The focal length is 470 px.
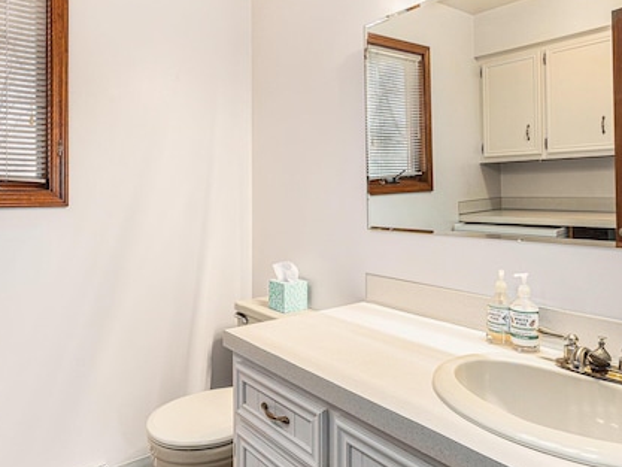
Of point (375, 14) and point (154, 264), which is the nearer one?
point (375, 14)

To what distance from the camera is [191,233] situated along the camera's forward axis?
2.18 m

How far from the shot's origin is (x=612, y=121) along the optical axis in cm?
112

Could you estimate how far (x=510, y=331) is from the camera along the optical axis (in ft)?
4.05

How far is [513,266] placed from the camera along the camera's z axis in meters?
1.34

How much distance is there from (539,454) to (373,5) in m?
1.50

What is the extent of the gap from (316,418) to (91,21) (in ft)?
5.74

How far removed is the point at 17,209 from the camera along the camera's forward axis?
1.73 meters

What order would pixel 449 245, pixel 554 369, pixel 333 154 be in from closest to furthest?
pixel 554 369
pixel 449 245
pixel 333 154

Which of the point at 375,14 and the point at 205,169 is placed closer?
the point at 375,14

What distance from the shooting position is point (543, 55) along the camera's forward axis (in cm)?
123

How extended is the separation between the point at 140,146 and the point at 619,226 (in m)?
1.74

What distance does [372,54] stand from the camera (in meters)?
1.70

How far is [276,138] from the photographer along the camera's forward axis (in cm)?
219

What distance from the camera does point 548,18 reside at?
123 cm

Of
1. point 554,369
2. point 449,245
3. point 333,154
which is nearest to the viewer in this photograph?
point 554,369

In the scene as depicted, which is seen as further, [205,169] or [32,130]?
[205,169]

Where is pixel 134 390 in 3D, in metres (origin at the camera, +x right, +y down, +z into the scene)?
(-0.77, 0.68, 2.05)

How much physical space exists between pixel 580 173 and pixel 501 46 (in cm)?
43

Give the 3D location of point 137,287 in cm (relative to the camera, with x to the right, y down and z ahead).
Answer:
(-76, 23, 203)

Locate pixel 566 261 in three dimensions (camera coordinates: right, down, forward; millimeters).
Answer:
(646, 69, 1240)

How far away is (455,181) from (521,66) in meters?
0.37

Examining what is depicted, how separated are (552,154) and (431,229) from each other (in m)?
0.43
